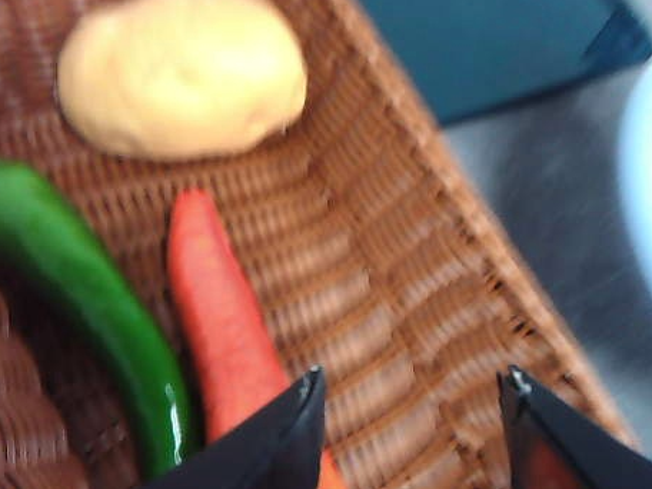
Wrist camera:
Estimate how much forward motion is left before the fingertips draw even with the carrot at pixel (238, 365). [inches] 3.6 in
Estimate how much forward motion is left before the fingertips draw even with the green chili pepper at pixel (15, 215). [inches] 4.1 in
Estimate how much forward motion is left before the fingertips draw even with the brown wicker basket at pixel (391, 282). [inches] 6.3 in
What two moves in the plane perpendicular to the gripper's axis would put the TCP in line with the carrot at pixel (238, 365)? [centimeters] Left 6.2 cm; down 4.2 cm
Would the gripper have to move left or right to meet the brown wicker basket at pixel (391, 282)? Left
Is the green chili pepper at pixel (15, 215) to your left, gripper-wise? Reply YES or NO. YES
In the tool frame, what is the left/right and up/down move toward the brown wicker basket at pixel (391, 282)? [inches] Left 0.5 in; down 1.6 in
